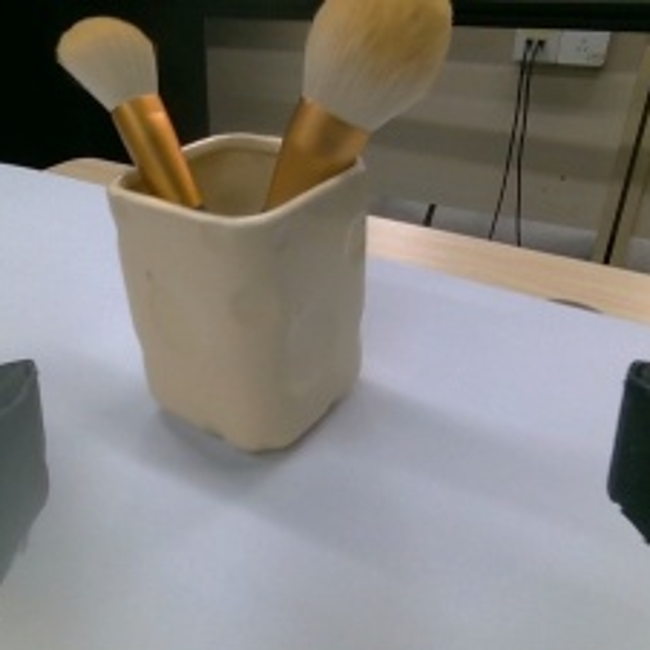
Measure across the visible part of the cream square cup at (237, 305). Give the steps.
True size ~ 13.5 cm
Endpoints: (237, 136), (237, 444)
Size in the image = 444 - 136 = 308 px
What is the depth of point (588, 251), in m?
1.412
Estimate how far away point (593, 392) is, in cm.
28.2
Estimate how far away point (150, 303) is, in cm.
24.6
